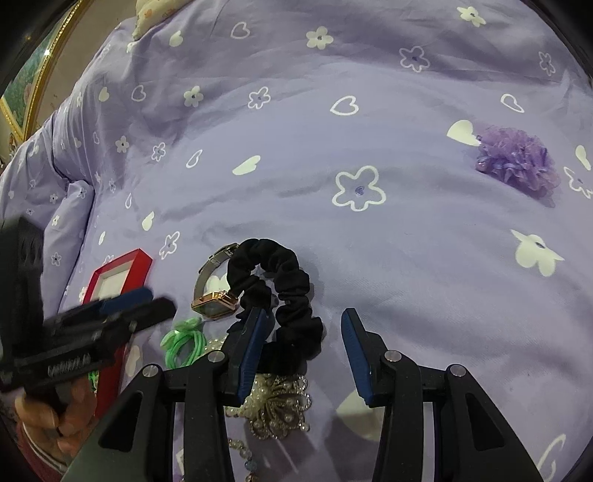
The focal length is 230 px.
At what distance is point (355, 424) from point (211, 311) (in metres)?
0.13

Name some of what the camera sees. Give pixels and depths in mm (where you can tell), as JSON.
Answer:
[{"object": "scrunchie", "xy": [289, 282], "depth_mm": 137}, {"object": "watch", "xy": [215, 302], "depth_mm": 160}, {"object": "beaded bracelet", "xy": [241, 449]}, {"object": "purple flower clip", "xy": [519, 163]}, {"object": "pearl bracelet", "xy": [274, 400]}]

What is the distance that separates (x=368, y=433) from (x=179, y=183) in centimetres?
38.7

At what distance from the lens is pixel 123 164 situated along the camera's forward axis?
1.317 ft

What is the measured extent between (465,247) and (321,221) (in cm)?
10.5

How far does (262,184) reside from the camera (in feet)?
0.73

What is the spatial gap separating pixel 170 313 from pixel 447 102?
348mm

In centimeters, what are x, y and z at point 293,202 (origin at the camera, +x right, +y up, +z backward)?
(-0.7, 4.4, -19.3)

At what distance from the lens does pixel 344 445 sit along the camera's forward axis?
0.292 ft

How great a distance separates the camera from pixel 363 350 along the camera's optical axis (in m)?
0.08

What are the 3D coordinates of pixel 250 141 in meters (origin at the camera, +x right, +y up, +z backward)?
(-0.068, 0.149, -0.272)

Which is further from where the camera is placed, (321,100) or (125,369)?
(321,100)

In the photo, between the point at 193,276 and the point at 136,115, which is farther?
the point at 136,115

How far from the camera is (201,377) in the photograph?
0.06m

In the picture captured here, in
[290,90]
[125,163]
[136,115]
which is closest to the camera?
[290,90]

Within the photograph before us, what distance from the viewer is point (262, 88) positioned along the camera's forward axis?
292 mm

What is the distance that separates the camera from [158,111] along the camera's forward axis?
1.067ft

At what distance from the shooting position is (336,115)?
237 mm
